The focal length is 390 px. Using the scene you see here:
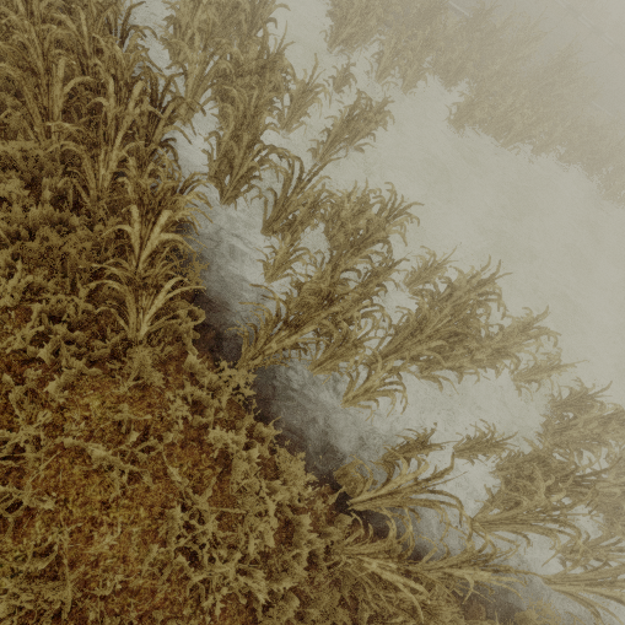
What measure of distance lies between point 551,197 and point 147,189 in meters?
14.3

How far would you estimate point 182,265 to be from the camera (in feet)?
18.0

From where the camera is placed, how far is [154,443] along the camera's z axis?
4.24 m

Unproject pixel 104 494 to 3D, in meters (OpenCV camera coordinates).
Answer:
(-2.11, 1.85, 3.98)

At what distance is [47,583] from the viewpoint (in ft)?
11.6

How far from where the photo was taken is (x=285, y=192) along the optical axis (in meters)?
5.61

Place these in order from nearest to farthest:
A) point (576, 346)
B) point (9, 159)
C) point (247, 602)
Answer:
point (247, 602) < point (9, 159) < point (576, 346)

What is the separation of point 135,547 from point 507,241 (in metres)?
11.0

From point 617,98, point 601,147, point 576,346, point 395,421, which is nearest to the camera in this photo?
point 395,421

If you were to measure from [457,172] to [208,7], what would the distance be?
770 cm

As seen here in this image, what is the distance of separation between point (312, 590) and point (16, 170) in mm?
6235

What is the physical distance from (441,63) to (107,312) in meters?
11.9

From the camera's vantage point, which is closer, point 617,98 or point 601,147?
point 601,147

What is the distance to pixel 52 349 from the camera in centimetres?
412

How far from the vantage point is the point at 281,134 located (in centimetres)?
782

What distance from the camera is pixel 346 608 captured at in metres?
4.57

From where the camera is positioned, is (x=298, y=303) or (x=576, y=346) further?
(x=576, y=346)

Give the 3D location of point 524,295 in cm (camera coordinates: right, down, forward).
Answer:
(551, -45, 1022)

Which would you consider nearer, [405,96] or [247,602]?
[247,602]

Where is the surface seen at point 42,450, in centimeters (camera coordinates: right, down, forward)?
(-254, 129, 368)

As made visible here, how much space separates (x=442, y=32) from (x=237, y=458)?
13.6m

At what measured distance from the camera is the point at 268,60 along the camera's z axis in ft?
20.1

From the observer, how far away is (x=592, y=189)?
1506cm
